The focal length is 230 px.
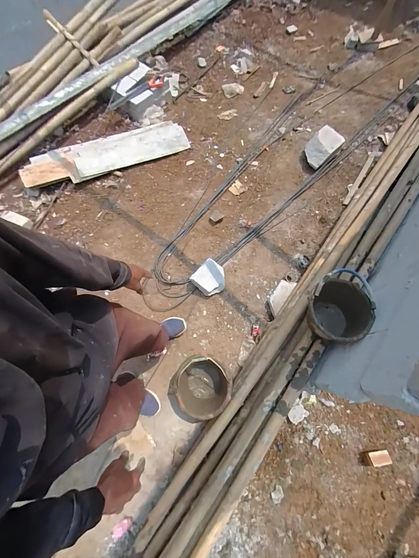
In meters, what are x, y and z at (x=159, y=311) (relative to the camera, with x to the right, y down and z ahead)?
(-0.308, 0.198, 1.436)

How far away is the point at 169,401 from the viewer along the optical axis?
4.175 ft

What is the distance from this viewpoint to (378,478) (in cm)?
115.5

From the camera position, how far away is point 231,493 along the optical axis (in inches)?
35.62

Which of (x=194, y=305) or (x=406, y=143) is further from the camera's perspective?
(x=406, y=143)

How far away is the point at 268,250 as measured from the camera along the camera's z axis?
1601 millimetres

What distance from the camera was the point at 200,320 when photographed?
143.9 cm

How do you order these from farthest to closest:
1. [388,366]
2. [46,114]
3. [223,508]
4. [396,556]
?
[46,114]
[396,556]
[223,508]
[388,366]

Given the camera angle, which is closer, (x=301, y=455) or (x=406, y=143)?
(x=301, y=455)

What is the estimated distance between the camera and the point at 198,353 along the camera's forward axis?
1356mm

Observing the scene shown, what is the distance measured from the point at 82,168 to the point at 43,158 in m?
0.276

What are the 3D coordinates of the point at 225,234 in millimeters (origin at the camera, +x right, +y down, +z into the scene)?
(110, -308, 1627)

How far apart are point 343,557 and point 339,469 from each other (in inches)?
12.73

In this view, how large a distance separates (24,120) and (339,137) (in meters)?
2.240

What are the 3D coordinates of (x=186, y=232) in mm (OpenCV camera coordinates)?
(-162, -320, 1618)

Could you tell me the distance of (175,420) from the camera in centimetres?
122.9

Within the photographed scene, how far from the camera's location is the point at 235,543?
1.097 meters

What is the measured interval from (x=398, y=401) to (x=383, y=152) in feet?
6.300

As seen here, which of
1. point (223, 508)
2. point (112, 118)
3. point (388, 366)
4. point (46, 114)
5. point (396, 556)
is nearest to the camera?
point (388, 366)

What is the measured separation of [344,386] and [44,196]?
2079mm

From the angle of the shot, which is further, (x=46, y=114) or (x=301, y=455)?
(x=46, y=114)

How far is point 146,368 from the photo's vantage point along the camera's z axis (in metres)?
1.326

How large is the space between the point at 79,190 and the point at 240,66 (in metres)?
1.832
